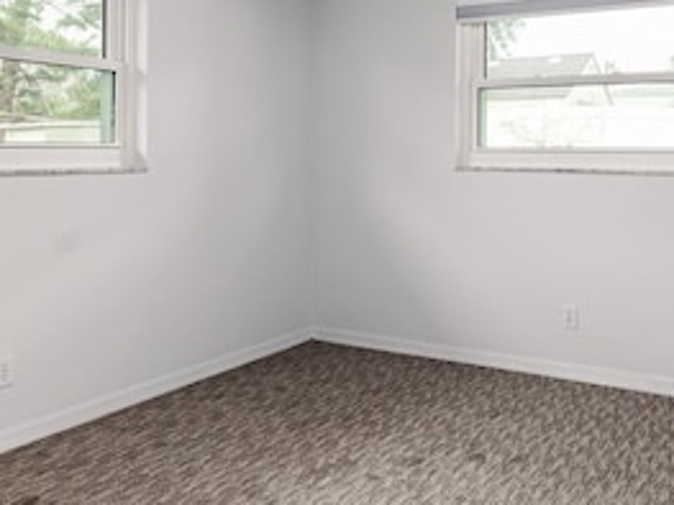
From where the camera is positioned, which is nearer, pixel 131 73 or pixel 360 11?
pixel 131 73

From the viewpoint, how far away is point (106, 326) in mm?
3787

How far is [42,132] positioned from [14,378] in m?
1.02

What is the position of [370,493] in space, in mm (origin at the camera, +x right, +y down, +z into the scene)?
(140, 840, 2872)

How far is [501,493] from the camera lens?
280 centimetres

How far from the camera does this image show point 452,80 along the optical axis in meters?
4.23

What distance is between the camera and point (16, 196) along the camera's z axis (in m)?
3.37

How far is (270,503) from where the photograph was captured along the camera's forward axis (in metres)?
2.85

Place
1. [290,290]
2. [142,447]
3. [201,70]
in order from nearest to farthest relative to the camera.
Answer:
1. [142,447]
2. [201,70]
3. [290,290]

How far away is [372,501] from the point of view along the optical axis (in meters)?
2.81

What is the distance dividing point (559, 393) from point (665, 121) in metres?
1.47

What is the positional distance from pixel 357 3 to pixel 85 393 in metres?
2.56

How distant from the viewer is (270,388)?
4.10 meters

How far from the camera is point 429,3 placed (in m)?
4.26

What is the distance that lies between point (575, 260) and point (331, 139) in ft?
5.59

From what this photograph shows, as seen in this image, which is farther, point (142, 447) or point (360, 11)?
point (360, 11)

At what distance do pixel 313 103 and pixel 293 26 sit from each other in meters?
0.49

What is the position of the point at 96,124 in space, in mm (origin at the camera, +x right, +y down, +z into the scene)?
(-1100, -620, 3782)

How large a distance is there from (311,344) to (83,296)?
1.59m

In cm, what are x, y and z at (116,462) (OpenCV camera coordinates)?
(-81, 78, 327)

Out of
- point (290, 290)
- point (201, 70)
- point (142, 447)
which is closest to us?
point (142, 447)

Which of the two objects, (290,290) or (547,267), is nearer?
(547,267)

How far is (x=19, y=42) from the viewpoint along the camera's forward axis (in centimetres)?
343
